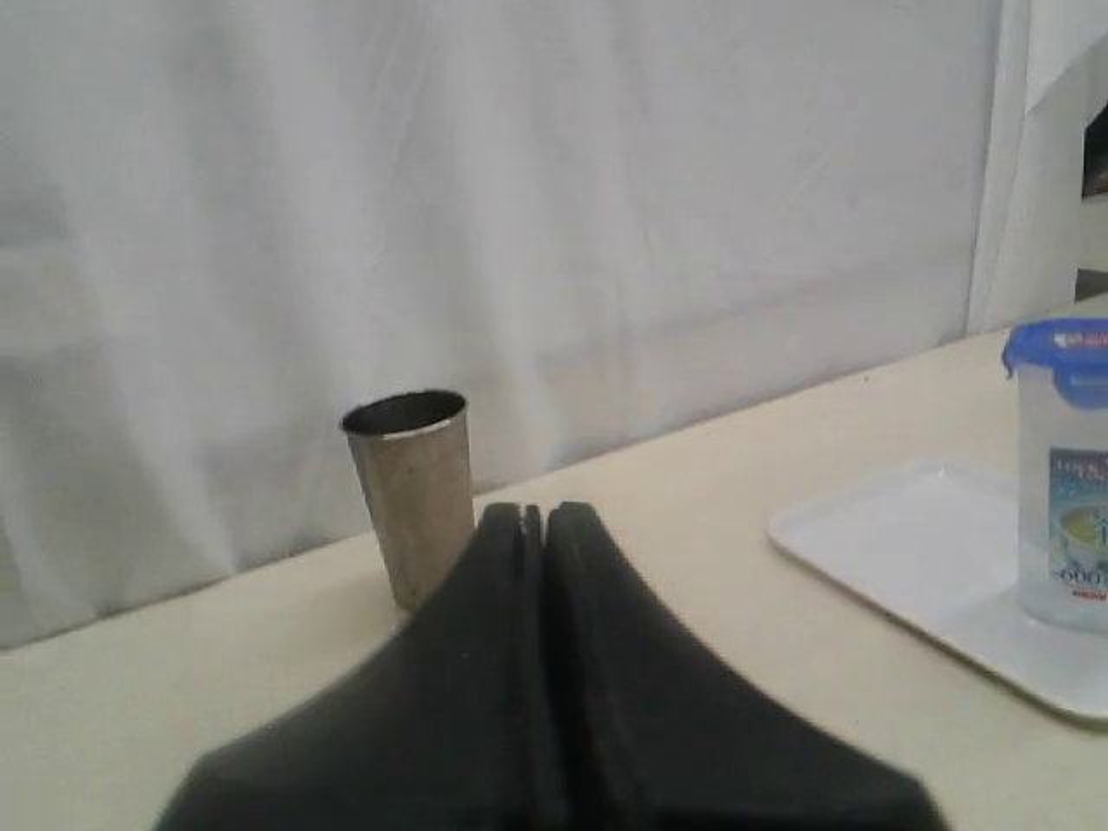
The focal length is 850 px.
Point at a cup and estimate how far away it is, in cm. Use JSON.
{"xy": [414, 494], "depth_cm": 56.5}
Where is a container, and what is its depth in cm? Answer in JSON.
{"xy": [1069, 502], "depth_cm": 47.7}
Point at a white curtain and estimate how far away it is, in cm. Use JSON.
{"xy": [520, 208], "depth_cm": 73.7}
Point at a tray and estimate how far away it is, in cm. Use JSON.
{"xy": [920, 553], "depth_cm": 59.9}
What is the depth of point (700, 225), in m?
0.828
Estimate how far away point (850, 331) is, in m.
0.954
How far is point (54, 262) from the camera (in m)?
0.591
